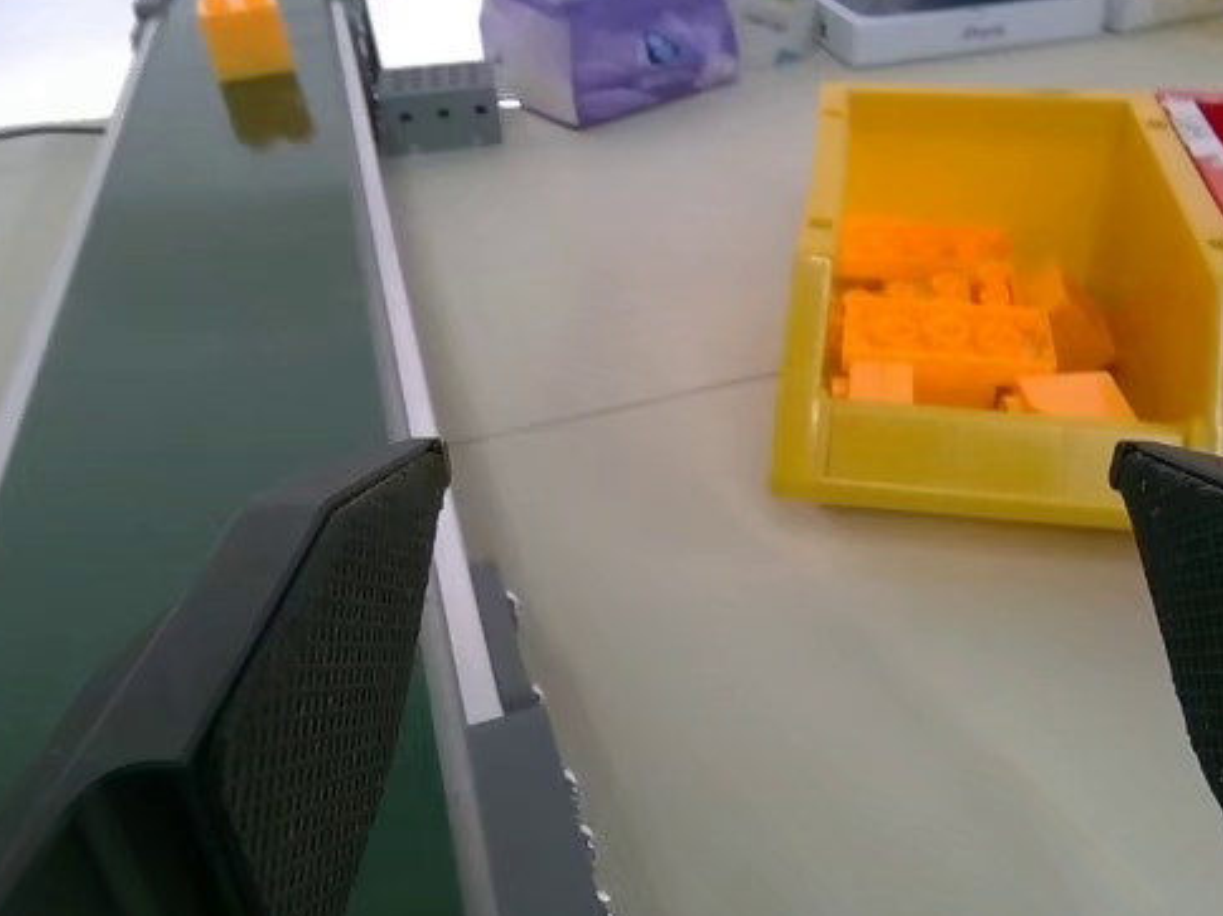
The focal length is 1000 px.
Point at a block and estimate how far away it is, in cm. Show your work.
Position in the image: (240, 21)
Edges: (203, 35), (283, 23)
Span in the image = √((283 − 203)² + (35 − 23)²) = 81 px
True span ≈ 3.3 cm
Distance = focal length × true span ÷ span in the image = 1000 × 3.3 ÷ 81 = 40.7 cm
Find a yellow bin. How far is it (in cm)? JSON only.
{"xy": [1020, 299], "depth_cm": 33.8}
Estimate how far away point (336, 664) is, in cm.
7.3
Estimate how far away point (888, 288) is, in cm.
34.9
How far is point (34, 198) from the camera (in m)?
0.491
